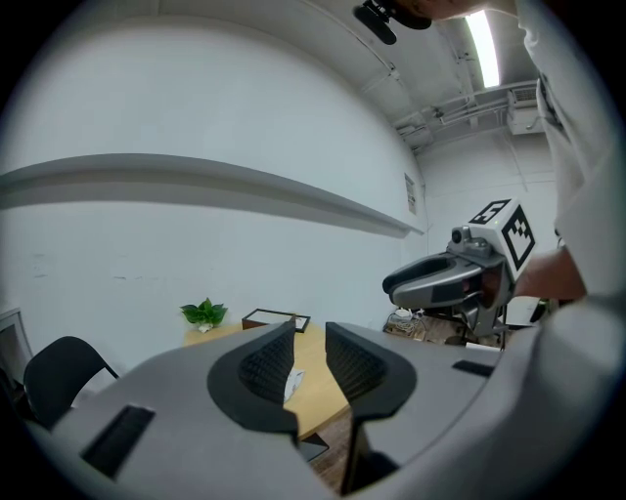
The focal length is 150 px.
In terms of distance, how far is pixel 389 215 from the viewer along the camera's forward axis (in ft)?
4.622

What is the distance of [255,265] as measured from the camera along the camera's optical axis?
0.771 meters

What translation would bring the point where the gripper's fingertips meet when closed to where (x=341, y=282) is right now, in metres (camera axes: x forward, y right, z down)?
(1.063, 0.223, 0.219)

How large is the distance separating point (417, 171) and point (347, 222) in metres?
2.421

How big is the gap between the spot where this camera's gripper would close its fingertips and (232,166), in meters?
0.727

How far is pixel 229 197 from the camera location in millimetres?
686

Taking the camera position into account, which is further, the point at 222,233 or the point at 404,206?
the point at 404,206

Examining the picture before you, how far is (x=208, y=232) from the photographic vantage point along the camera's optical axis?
0.630 m

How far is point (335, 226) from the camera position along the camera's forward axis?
1.145 metres

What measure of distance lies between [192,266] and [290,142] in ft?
2.746

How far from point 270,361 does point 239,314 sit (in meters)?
0.780

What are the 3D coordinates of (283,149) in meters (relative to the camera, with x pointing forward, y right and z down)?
(0.700, -0.164, -0.539)

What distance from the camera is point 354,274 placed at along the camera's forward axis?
127.4cm

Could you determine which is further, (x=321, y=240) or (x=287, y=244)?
(x=321, y=240)

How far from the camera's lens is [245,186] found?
734 millimetres

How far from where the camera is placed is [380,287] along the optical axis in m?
1.553

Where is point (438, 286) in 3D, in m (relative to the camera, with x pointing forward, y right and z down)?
(0.118, 0.124, 0.037)

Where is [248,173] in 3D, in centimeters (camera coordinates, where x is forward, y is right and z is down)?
(63.7, -31.4, -37.1)

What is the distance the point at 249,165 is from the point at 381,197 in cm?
120.8

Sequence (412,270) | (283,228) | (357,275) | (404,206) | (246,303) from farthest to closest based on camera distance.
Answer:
(404,206)
(357,275)
(283,228)
(246,303)
(412,270)

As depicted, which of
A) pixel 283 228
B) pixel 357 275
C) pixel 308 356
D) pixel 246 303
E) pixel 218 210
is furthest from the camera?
pixel 357 275

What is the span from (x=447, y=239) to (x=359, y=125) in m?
2.359

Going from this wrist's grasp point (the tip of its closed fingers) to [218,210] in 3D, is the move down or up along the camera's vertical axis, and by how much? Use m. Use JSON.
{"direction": "up", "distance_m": 0.250}

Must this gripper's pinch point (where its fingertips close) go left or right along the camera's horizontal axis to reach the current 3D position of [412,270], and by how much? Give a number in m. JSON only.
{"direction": "right", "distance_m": 0.135}

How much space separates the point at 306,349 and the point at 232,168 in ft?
2.794

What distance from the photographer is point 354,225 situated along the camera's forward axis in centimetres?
129.2

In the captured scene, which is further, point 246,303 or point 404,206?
point 404,206
